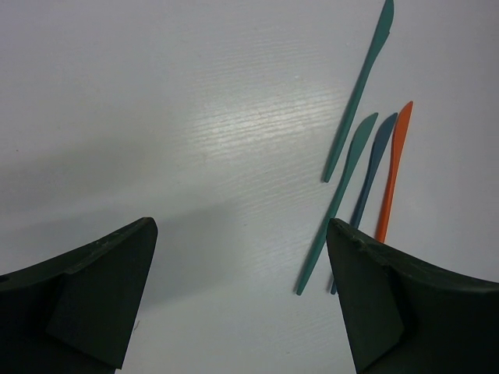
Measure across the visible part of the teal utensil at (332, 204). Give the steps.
Real span ≈ 18.1 cm
Edge pixels: (296, 292), (369, 115)
Span in pixels = √((369 - 296)² + (292 - 115)²) = 191 px
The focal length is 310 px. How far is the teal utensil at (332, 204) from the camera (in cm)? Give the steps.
Depth = focal length · real span / span in pixels = 310 · 18.1 / 191 = 29.4 cm
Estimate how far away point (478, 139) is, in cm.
32.8
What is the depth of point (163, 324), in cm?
25.8
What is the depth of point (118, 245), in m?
0.108
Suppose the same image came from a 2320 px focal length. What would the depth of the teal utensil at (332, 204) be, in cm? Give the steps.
Depth = focal length · real span / span in pixels = 2320 · 18.1 / 191 = 219.9 cm
